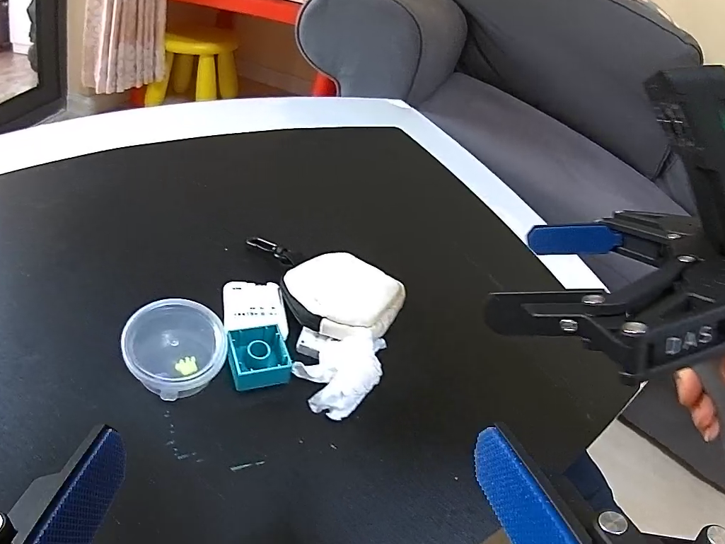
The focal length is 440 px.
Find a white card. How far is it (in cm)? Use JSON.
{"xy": [252, 308], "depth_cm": 28.2}
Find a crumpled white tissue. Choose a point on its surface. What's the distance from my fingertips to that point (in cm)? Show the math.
Where the fingertips would meet: pixel (300, 426), depth ≈ 13.1 cm
Crumpled white tissue: pixel (346, 379), depth ≈ 24.5 cm
Forward = object depth - fingertip depth = 24.5 - 13.1 = 11.4 cm
Right of the fingertips ≈ 2.6 cm
Down from the fingertips ≈ 0.3 cm
Total distance = √(forward² + right² + down²) = √(11.4² + 2.6² + 0.3²) = 11.7 cm
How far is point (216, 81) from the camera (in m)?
1.39
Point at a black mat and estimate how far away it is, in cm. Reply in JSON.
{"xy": [26, 286], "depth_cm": 26.7}
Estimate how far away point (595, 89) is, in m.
0.81
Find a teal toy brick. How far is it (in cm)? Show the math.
Pixel: (259, 358)
Edge pixels: (253, 327), (264, 386)
Size in pixels = √((264 - 253)² + (386 - 327)²) = 60 px
Physical size ≈ 3.6 cm
Depth = focal length × physical size / size in pixels = 440 × 3.6 / 60 = 26.4 cm
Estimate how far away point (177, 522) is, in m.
0.20
